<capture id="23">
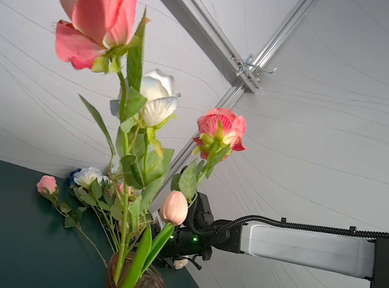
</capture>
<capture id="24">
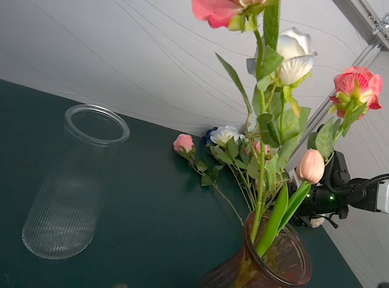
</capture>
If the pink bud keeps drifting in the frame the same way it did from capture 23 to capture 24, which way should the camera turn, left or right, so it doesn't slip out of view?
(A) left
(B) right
(B) right
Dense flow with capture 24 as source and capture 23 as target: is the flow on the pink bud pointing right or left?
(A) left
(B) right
(A) left
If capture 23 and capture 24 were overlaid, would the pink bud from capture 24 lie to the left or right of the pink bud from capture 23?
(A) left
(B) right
(B) right
